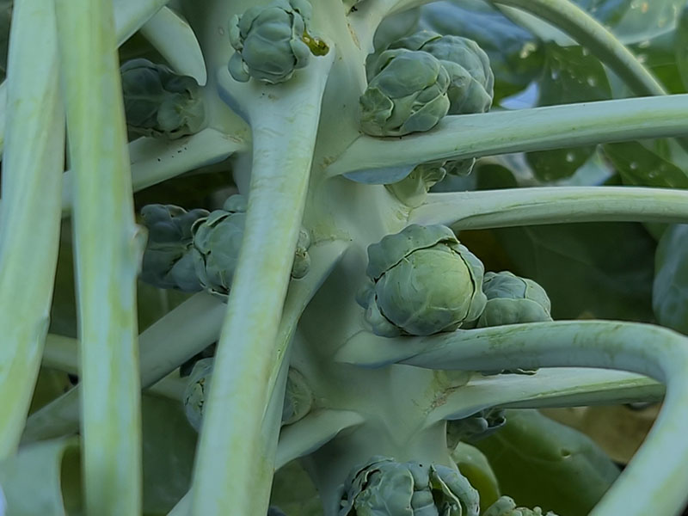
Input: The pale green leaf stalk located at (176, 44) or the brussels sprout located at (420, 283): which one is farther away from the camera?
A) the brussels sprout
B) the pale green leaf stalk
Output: B)
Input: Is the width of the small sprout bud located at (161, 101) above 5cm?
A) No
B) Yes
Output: A)
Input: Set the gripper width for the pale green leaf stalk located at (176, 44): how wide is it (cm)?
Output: 1.3cm
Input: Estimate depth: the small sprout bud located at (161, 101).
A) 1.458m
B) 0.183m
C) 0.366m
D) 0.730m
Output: C)
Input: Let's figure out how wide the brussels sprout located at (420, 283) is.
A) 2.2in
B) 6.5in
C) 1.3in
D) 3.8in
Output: C)
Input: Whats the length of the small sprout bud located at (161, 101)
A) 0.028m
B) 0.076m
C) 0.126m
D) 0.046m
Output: A)
